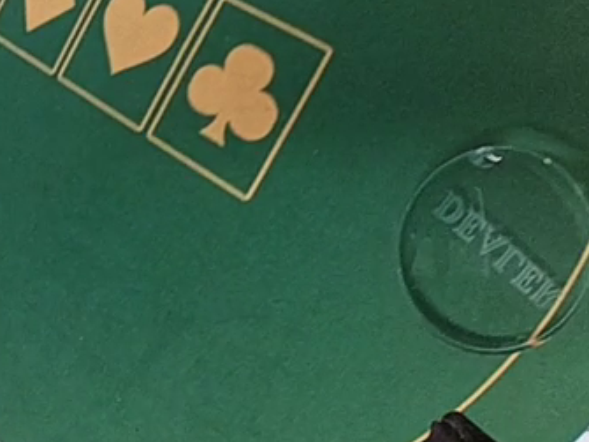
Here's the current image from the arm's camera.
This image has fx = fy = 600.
(1) Say the depth of point x=7, y=157.
A: 12.8 cm
B: 21.4 cm
Solution: B
(2) Is point x=155, y=365 more remote from the camera than point x=545, y=141?
A: Yes
B: No
Solution: A
(3) What's the distance from my viewpoint to point x=92, y=390?
A: 55.3 cm
B: 21.0 cm
C: 34.1 cm
Solution: B
(4) From the camera, how far is point x=537, y=37?
A: 16.7 cm
B: 11.4 cm
Solution: A
(5) what's the real distance point x=401, y=101 to point x=7, y=157
A: 14.9 cm
B: 7.6 cm
Solution: A
